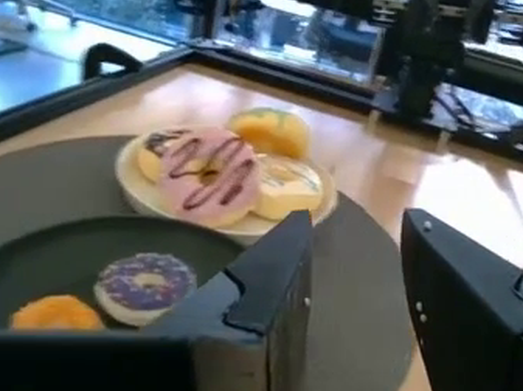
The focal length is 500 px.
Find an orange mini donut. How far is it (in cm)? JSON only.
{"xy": [55, 312], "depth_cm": 25.4}
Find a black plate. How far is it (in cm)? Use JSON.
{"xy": [51, 261], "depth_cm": 30.5}
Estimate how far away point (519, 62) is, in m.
0.998
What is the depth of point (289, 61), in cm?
85.1
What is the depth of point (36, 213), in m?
0.365
